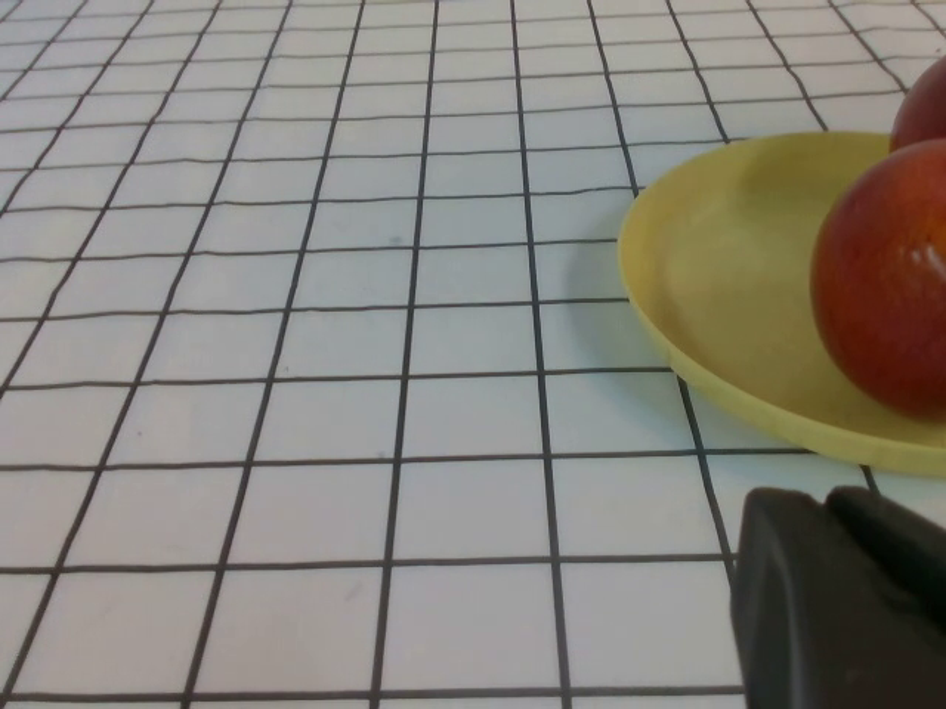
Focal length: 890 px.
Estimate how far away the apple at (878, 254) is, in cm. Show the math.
Real span ≈ 6.8 cm
Endpoints: (878, 164), (878, 399)
Apparent span = 399 - 164 = 235 px
Distance = focal length × real span / apparent span = 890 × 6.8 / 235 = 25.8 cm
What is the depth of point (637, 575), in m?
0.244
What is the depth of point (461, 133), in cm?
44.0
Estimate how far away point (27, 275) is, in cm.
36.9
